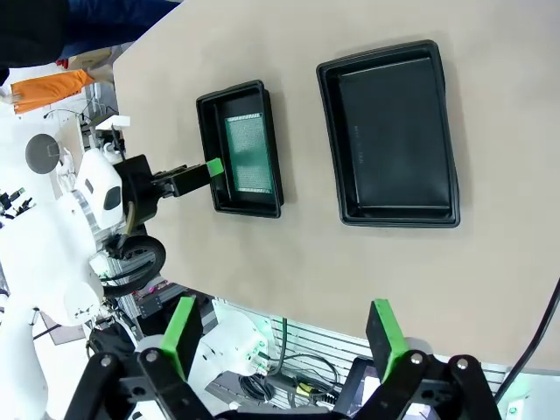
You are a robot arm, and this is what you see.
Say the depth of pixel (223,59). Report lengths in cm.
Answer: 44.0 centimeters
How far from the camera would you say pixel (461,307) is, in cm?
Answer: 33.4 centimeters
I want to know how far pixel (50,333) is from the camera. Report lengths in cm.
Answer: 210.2 centimeters
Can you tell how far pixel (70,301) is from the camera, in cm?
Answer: 28.9 centimeters
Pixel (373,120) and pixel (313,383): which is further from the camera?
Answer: pixel (313,383)
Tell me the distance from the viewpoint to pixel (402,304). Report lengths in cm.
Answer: 38.7 centimeters
